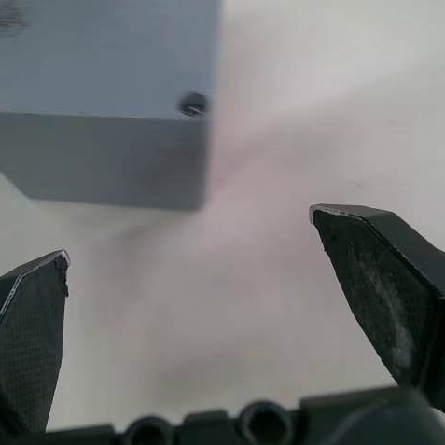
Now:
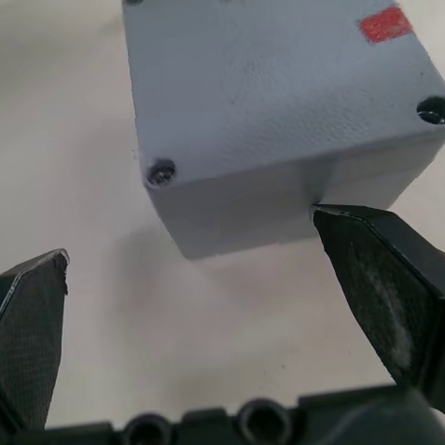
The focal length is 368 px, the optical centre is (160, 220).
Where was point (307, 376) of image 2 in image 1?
[136, 328]
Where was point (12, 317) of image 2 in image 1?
on the gripper
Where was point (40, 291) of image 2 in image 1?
on the gripper
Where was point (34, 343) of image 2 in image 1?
on the gripper
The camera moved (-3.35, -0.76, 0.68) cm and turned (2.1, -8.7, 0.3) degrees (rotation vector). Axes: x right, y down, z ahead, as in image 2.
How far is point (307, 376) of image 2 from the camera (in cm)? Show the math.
Same point in image 1: (136, 328)
Lens distortion: small
Without the rotation = (136, 328) rotated by (-2.1, 8.7, -0.3) degrees = (193, 343)
Shift in x = 193 − 307 = -114 px
Pixels from centre = 193 − 160 = 33 px
Depth = (focal length × move right − pixels from centre × move ahead) ÷ shift = (368 × (-3.35) − 33 × 0.68) ÷ (-114) = (-1232.8 − 22.44) ÷ (-114) = -1255.24 ÷ (-114) = 11.0 cm
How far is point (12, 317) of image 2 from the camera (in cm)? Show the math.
Same point in image 1: it moves with the camera, so can't triangulate
Depth by eye ≈ 7.0 cm
